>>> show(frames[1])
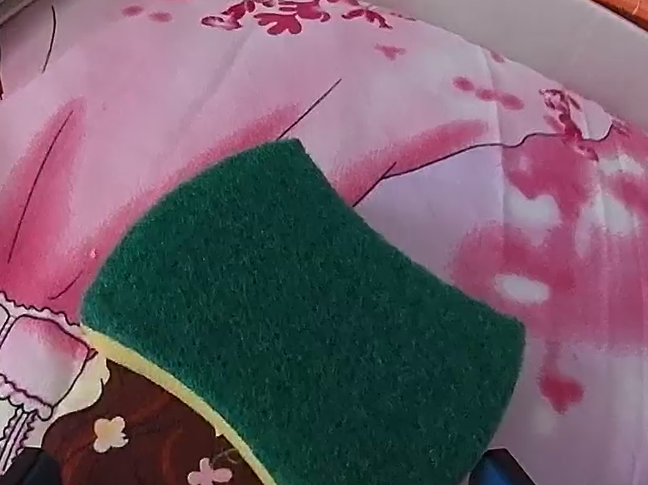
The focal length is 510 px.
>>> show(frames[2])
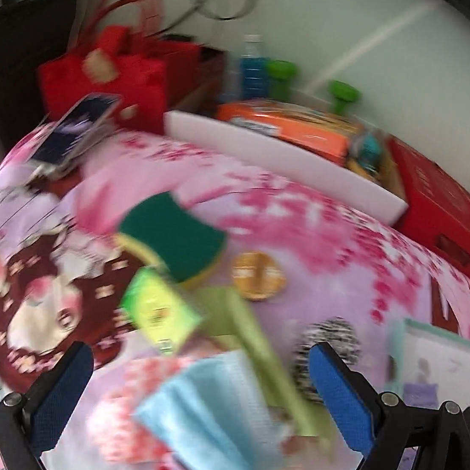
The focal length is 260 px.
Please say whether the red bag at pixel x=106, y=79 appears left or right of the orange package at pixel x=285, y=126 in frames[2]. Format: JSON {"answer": "left"}
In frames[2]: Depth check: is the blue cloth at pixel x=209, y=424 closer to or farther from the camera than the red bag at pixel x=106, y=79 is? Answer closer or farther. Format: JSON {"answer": "closer"}
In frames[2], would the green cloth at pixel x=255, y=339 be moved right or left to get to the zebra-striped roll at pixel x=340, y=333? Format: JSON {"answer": "right"}
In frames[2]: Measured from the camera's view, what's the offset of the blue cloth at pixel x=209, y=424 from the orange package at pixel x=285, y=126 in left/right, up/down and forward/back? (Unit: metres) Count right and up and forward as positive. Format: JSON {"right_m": -0.128, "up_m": -0.309, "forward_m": -0.217}
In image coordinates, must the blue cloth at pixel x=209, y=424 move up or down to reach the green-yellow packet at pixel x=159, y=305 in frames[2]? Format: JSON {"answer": "up"}
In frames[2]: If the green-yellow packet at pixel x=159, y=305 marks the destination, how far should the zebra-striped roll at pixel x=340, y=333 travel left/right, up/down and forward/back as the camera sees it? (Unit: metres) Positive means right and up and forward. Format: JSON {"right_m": -0.151, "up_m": 0.027, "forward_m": 0.003}
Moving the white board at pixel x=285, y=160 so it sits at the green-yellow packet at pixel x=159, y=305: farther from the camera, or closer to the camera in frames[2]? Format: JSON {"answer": "closer"}
